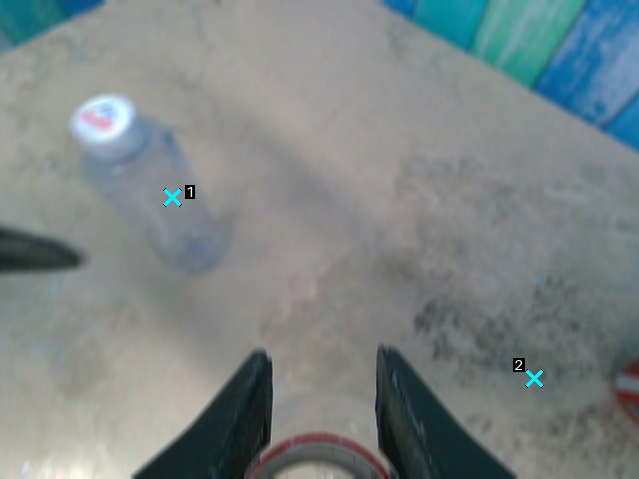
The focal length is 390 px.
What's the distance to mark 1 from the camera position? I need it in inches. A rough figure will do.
About 10 in.
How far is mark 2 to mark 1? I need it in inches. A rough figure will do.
About 12 in.
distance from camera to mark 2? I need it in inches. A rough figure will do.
About 13 in.
